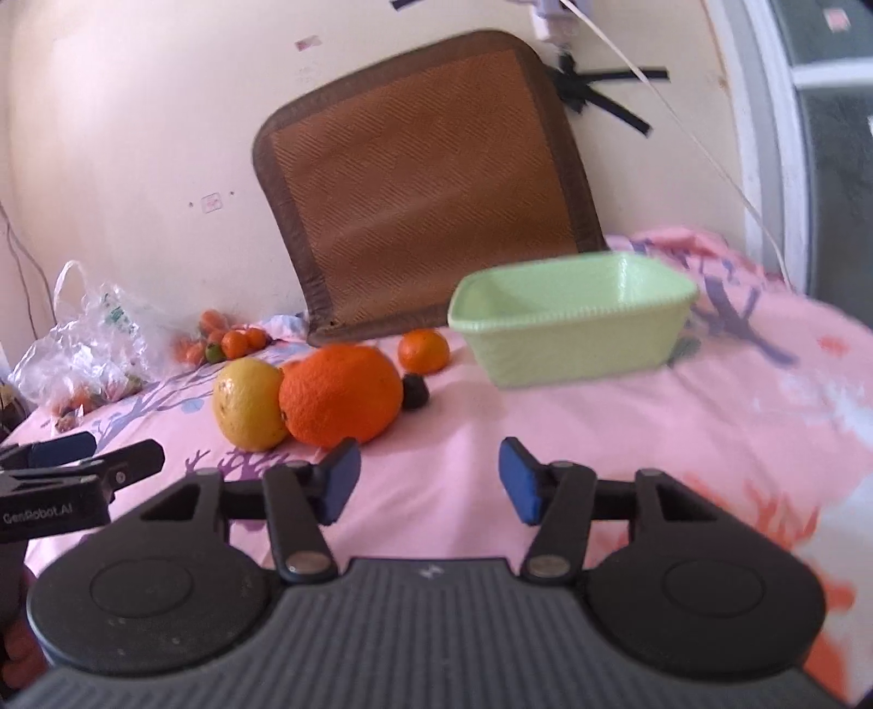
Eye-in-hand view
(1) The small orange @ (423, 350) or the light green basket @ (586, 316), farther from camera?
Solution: The small orange
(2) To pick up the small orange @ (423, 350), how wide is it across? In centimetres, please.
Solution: About 4.0 centimetres
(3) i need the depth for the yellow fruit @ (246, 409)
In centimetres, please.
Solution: About 23.5 centimetres
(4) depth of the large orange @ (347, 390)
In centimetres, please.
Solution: About 22.3 centimetres
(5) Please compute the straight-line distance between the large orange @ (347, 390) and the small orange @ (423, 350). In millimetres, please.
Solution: About 99 millimetres
